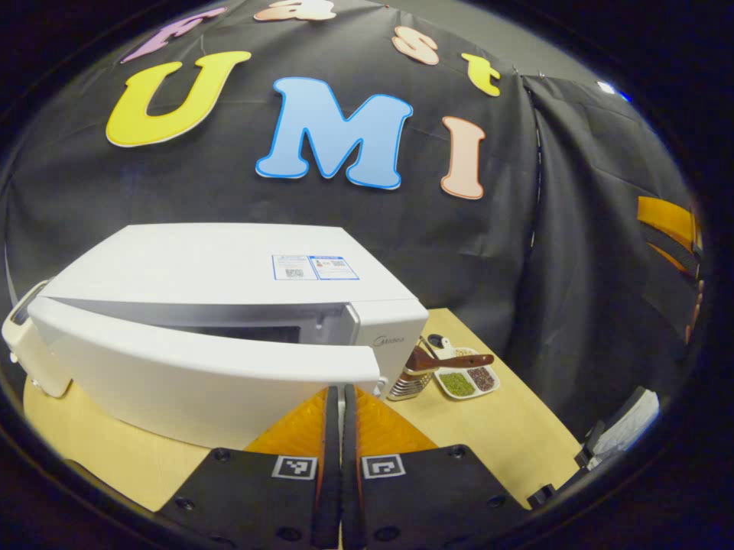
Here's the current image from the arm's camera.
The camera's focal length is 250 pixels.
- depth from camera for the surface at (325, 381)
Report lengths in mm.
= 132
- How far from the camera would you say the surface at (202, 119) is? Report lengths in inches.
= 12.6
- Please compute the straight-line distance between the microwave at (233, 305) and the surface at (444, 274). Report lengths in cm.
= 66.1
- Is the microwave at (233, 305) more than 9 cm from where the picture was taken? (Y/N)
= Y
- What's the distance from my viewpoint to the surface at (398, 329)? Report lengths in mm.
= 224
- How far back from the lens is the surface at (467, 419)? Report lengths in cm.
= 36.8
